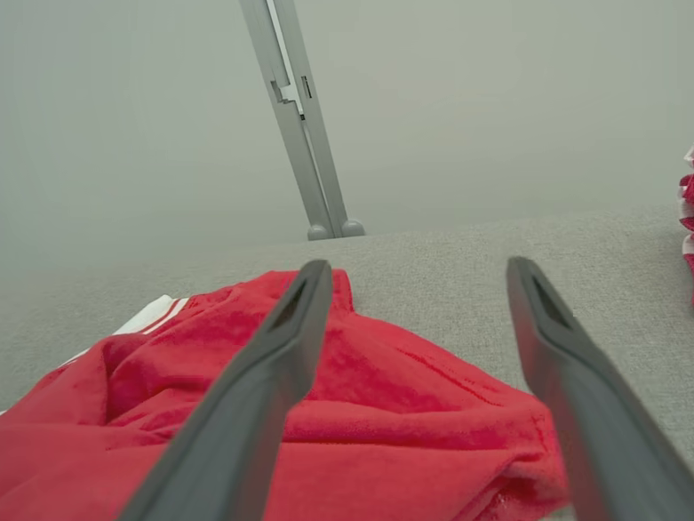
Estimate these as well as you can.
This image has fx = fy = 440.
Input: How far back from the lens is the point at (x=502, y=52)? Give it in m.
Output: 0.623 meters
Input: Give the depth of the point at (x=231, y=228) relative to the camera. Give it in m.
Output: 0.882 meters
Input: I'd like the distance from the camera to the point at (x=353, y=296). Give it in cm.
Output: 36.3 centimeters
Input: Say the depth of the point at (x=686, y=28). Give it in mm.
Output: 555 millimeters
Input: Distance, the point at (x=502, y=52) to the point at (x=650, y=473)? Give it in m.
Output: 0.689 meters
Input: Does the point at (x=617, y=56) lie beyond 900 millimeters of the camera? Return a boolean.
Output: False
